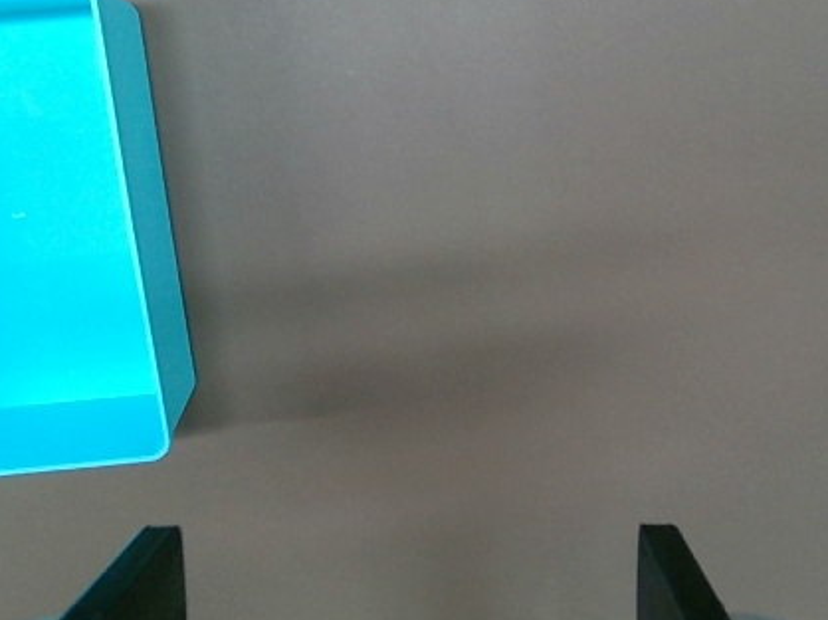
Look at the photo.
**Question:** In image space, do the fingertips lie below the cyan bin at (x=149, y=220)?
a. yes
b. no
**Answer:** a. yes

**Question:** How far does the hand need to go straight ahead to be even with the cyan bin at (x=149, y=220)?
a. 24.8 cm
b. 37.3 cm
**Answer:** b. 37.3 cm

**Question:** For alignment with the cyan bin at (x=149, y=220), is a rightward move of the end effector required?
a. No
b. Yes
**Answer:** a. No

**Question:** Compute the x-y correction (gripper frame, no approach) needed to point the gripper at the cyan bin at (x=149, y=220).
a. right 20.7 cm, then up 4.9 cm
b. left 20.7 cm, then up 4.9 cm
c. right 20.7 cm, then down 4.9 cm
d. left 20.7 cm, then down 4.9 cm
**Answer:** b. left 20.7 cm, then up 4.9 cm

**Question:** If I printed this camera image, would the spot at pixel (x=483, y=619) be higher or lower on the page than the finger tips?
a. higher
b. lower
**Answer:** b. lower

